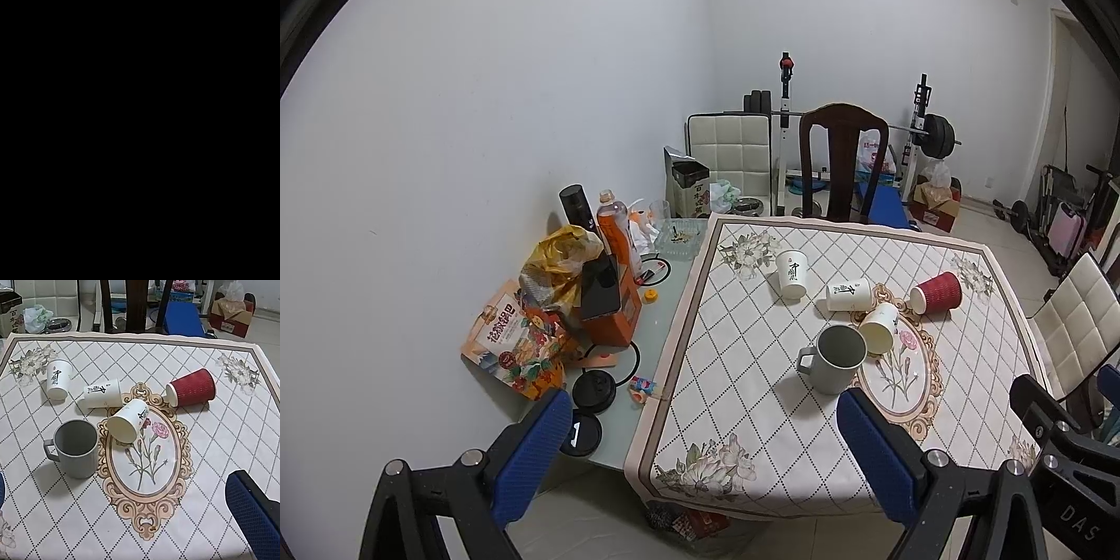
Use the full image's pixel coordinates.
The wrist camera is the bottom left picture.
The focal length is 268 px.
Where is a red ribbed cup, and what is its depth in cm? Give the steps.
Pixel: (192, 388)
Edge pixels: (183, 376), (196, 406)
Apparent size = sqrt((196 - 183)**2 + (406 - 376)**2) = 33 px
True size ~ 8.2 cm
Distance = focal length * true size / apparent size = 268 * 8.2 / 33 = 66.6 cm
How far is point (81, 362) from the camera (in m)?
0.79
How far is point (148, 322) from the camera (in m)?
1.99
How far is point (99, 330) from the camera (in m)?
2.20
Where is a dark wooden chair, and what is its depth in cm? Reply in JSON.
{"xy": [138, 284], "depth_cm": 133.7}
